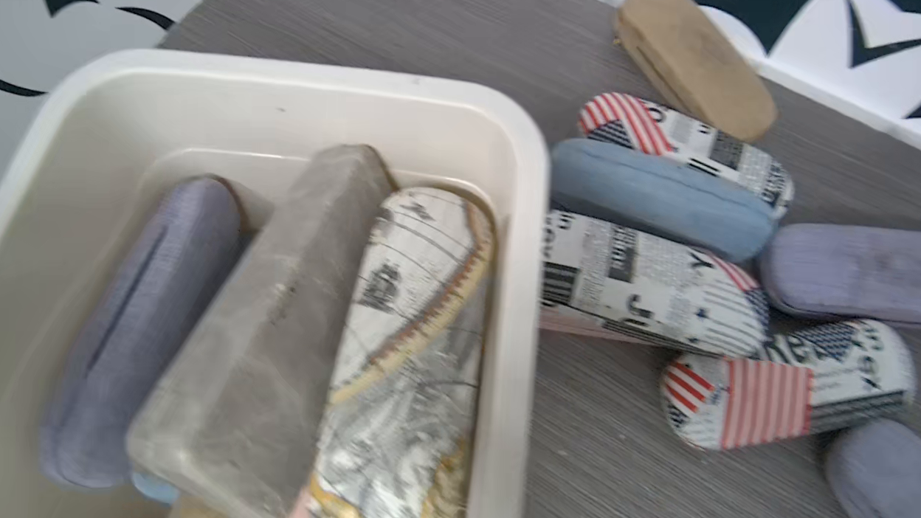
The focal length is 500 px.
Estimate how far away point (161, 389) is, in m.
0.176
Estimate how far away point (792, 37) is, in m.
0.440
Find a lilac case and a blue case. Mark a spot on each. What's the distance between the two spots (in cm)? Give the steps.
Lilac case: at (913, 280), depth ~ 33.0 cm
Blue case: at (628, 187), depth ~ 33.6 cm
Gap across the image ~ 19.8 cm
Depth gap = 33.6 - 33.0 = 0.6 cm
Straight-line distance = sqrt(gap across the image**2 + depth gap**2) = sqrt(19.8**2 + 0.6**2) = 19.8 cm
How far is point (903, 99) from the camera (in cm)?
42.7
